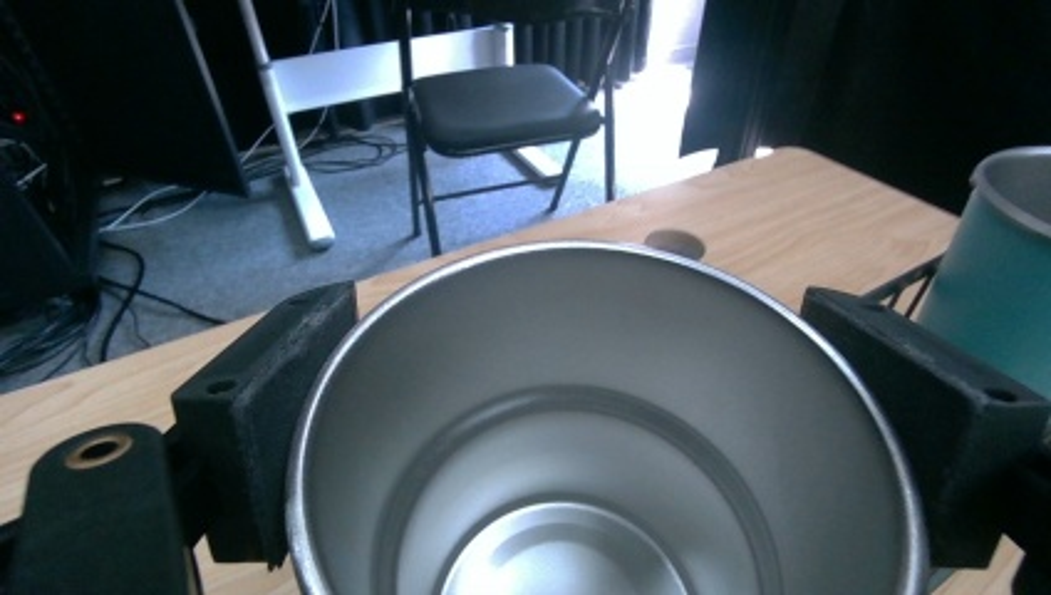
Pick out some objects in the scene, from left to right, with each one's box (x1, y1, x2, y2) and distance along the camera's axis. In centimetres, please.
- black curtain: [183, 0, 312, 149], 158.7 cm
- white metal stand: [238, 0, 513, 250], 160.8 cm
- black curtain: [302, 0, 652, 129], 215.2 cm
- black folding chair: [397, 0, 630, 255], 110.1 cm
- black curtain: [682, 0, 1051, 213], 124.6 cm
- teal metal cup: [917, 146, 1051, 399], 20.8 cm

